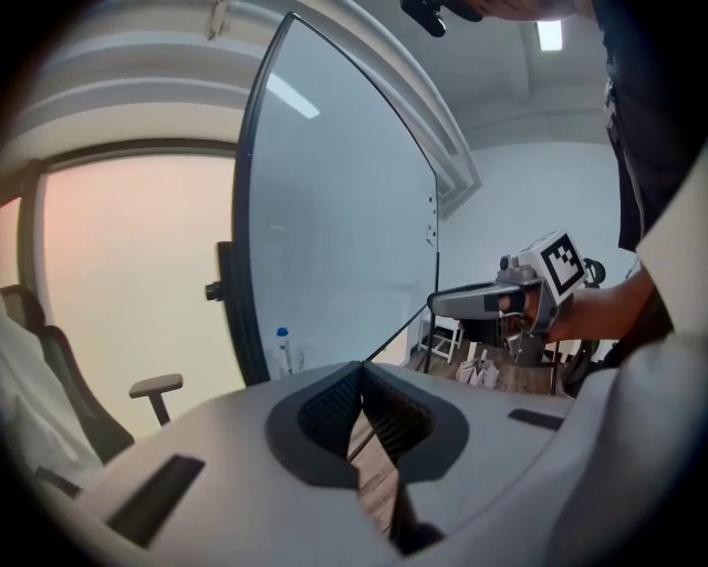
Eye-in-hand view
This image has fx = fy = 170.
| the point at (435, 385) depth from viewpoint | 7.1 centimetres |
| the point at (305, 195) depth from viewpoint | 25.0 centimetres |
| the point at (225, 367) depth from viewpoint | 78.6 centimetres |
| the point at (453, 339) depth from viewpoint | 154.2 centimetres |
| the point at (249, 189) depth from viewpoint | 17.7 centimetres |
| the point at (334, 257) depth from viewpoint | 31.9 centimetres |
